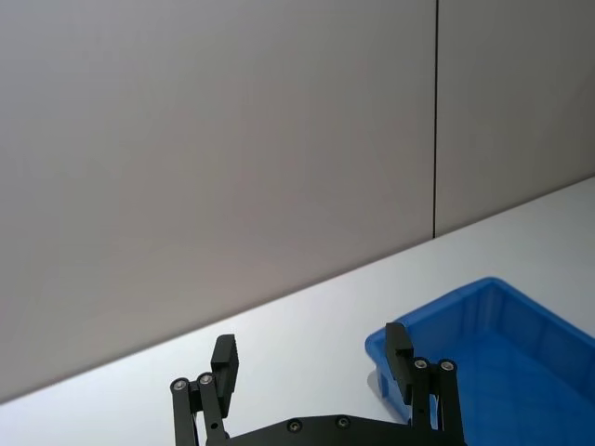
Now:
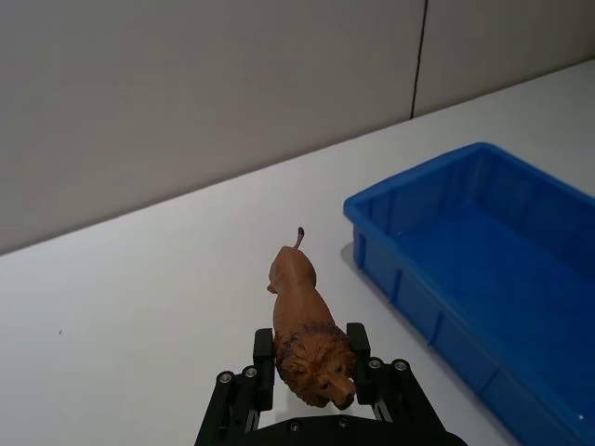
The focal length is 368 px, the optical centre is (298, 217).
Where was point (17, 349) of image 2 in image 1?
out of view
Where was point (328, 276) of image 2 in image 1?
[356, 404]
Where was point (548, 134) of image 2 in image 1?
[565, 253]
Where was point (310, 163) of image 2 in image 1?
[341, 286]
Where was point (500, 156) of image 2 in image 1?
[508, 292]
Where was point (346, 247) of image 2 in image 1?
[371, 374]
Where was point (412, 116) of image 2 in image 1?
[434, 235]
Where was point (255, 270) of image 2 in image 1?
[291, 396]
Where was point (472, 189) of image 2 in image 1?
[488, 317]
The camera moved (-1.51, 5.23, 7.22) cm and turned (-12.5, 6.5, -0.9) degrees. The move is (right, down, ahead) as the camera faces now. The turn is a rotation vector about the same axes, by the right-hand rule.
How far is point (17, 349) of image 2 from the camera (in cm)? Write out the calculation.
In image 1: out of view, so can't triangulate
Depth ≈ 29.6 cm
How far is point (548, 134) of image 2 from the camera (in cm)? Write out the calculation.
In image 1: (565, 253)
Lens distortion: small
Without the rotation = (565, 253) rotated by (12.5, -6.5, 0.9) degrees = (506, 176)
Parallax in x = 506 − 548 = -42 px
Pixels from centre = 506 − 298 = 208 px
Depth = (focal length × move right − pixels from centre × move ahead) ÷ parallax = (368 × (-1.51) − 208 × 7.22) ÷ (-42) = (-555.68 − 1501.76) ÷ (-42) = -2057.44 ÷ (-42) = 49.0 cm
